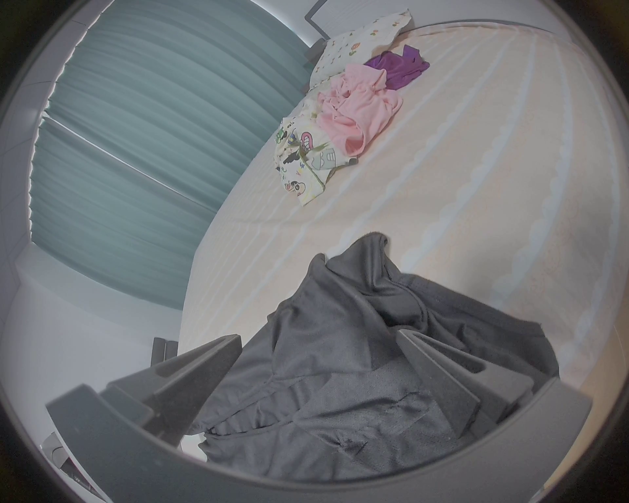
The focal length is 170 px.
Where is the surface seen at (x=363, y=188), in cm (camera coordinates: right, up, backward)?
(6.7, 8.7, -22.1)

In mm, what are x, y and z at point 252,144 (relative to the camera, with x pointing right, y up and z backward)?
(-541, 936, -1282)

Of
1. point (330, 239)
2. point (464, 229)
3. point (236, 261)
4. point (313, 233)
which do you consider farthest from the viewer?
point (236, 261)

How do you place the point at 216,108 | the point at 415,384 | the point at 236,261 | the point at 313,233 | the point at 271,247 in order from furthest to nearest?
the point at 216,108 → the point at 236,261 → the point at 271,247 → the point at 313,233 → the point at 415,384

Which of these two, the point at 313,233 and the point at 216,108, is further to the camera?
the point at 216,108

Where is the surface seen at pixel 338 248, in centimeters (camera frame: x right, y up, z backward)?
(3.0, 0.3, -21.0)

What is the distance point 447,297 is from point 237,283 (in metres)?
0.40

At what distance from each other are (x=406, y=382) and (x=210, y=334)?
483 mm

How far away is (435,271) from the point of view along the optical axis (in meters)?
0.12

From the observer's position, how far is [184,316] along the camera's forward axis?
2.557ft

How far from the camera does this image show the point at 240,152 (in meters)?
1.28

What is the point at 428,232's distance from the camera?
14.0cm

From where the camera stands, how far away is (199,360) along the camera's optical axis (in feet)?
0.18

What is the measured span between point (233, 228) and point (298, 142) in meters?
0.41

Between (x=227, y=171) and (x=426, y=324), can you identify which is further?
(x=227, y=171)

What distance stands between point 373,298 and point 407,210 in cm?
9.9

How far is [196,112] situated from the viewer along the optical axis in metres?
0.93

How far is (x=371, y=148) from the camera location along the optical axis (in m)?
0.24

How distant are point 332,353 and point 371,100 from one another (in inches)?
15.07

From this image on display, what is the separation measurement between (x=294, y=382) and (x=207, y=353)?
0.489 ft

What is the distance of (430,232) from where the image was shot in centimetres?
14.0

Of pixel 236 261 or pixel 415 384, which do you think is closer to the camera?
pixel 415 384

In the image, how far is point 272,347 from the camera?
7.46 inches
